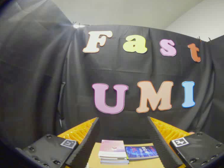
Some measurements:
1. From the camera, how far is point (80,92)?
Approximately 88.4cm.
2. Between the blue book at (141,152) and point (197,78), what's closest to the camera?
The blue book at (141,152).
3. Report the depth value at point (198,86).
Approximately 78.2cm.
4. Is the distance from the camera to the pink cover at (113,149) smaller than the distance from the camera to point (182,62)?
Yes.
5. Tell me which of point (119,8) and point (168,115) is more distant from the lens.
Point (119,8).
